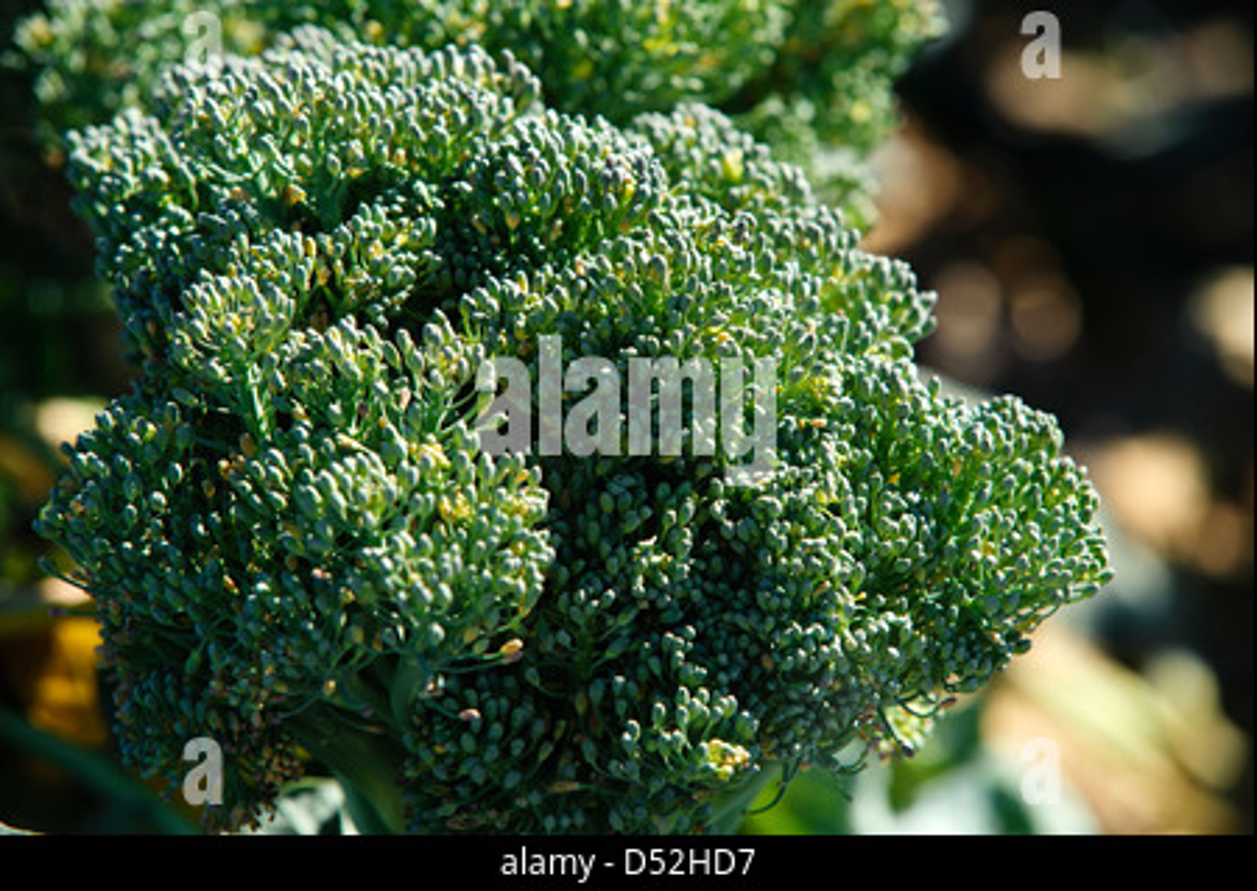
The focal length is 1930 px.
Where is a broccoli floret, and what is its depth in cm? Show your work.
Location: (534, 557)
Endpoints: (124, 322), (1046, 615)
Apparent size = sqrt((1046 - 124)^2 + (615 - 322)^2) = 967 px
True size: about 13.0 cm
Depth = focal length * true size / apparent size = 1930 * 13.0 / 967 = 25.9 cm
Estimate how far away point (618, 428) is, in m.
0.254
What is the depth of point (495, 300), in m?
0.259
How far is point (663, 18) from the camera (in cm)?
30.3
